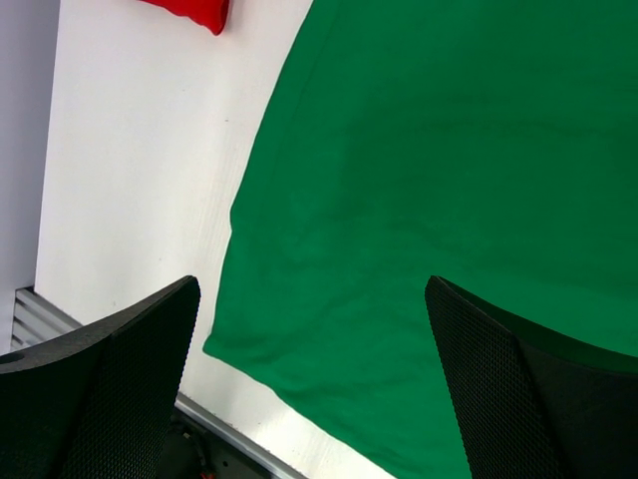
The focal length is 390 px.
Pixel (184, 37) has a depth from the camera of 34.4 centimeters.
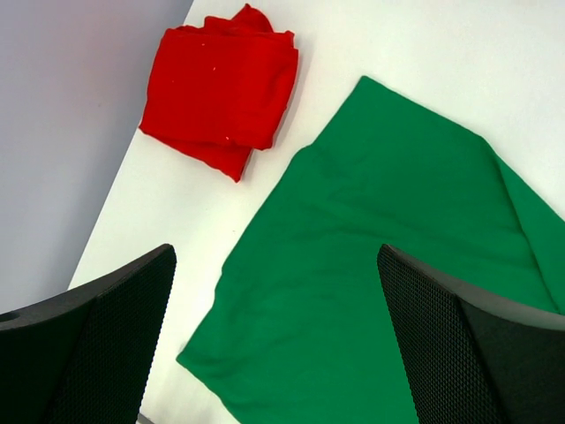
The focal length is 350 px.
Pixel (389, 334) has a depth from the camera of 40.1 centimeters.
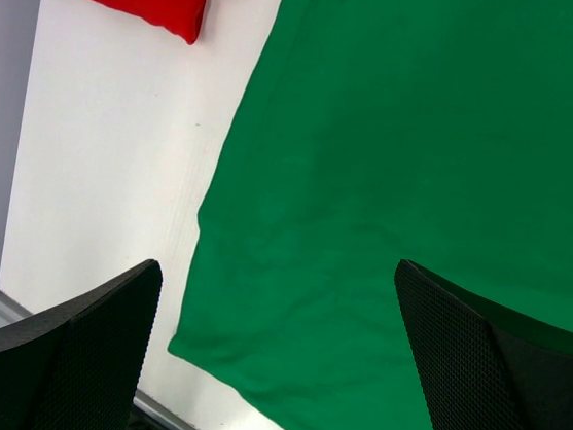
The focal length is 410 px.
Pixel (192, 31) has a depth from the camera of 34.1 centimeters.
